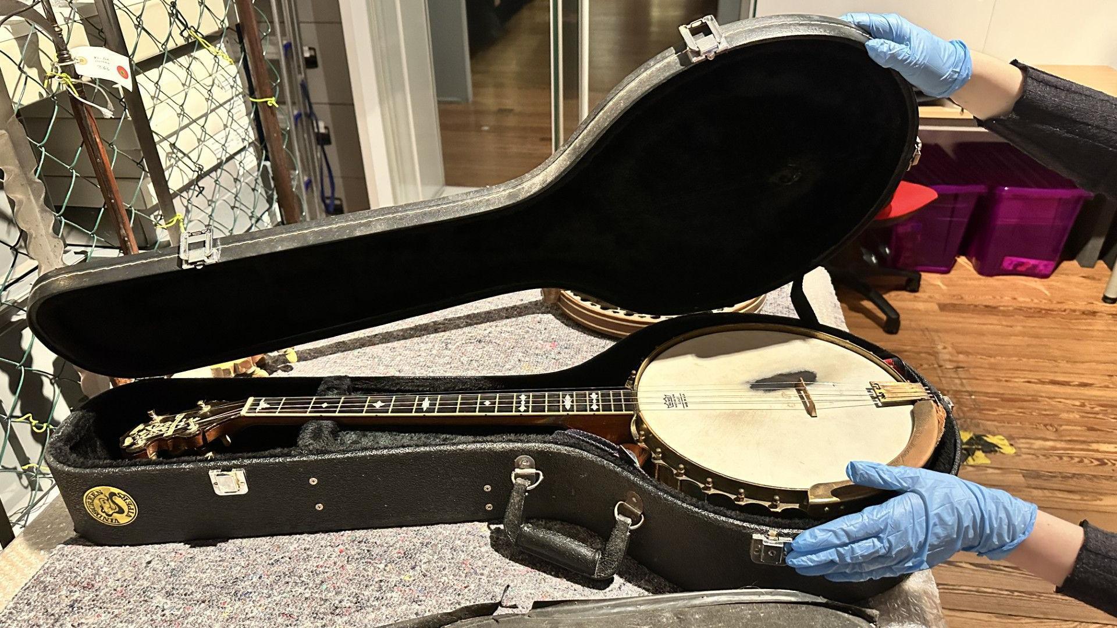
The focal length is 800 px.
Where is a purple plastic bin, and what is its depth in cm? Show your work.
Position in the image: (1018, 211)
Edge pixels: (999, 143), (1035, 276)
Apparent size = √((1035 − 999)² + (276 − 143)²) = 138 px
Actual size ≈ 34.2 cm
Depth = focal length × actual size / apparent size = 800 × 34.2 / 138 = 198.3 cm
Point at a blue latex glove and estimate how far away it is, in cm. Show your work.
Position in the image: (910, 527)
Edge pixels: (792, 546), (1033, 504)
Apparent size = √((1033 − 792)² + (546 − 504)²) = 245 px
Actual size ≈ 21.7 cm
Depth = focal length × actual size / apparent size = 800 × 21.7 / 245 = 70.9 cm
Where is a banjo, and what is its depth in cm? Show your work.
Position in the image: (661, 413)
Edge pixels: (120, 441), (941, 418)
Apparent size = √((941 − 120)² + (441 − 418)²) = 821 px
Actual size ≈ 85.8 cm
Depth = focal length × actual size / apparent size = 800 × 85.8 / 821 = 83.6 cm
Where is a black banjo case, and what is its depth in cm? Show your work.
Position in the image: (579, 224)
Edge pixels: (56, 478), (914, 157)
Apparent size = √((914 − 56)² + (478 − 157)²) = 916 px
Actual size ≈ 97.4 cm
Depth = focal length × actual size / apparent size = 800 × 97.4 / 916 = 85.1 cm
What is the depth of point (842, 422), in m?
0.801
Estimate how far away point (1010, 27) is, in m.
1.860
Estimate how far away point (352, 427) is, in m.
0.884
